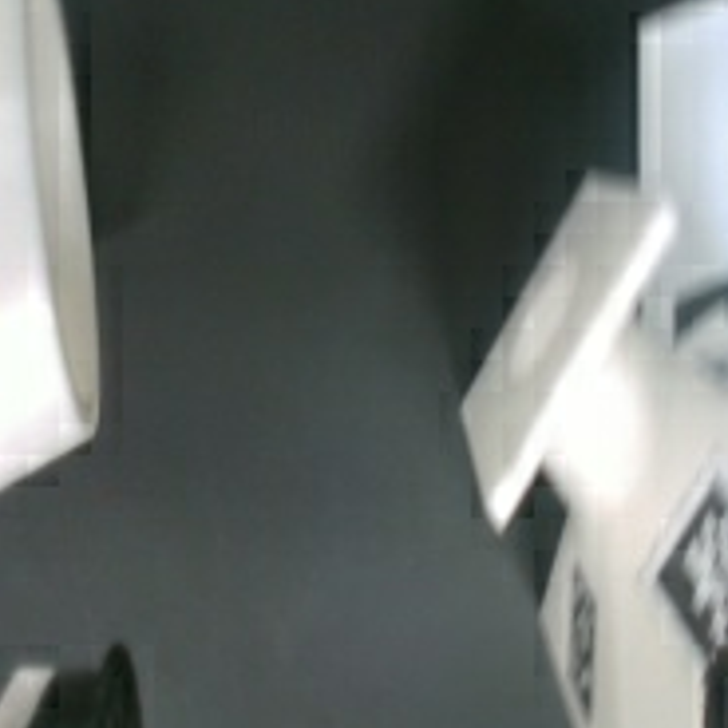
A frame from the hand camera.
depth of point (187, 670) ... 20cm
camera-to-point (377, 322) distance ... 19cm
camera-nearest of point (583, 385) and point (662, 9) ... point (583, 385)
viewer distance to point (516, 619) ... 22cm
point (591, 611) distance to camera ... 16cm
point (211, 619) distance from lens ... 20cm
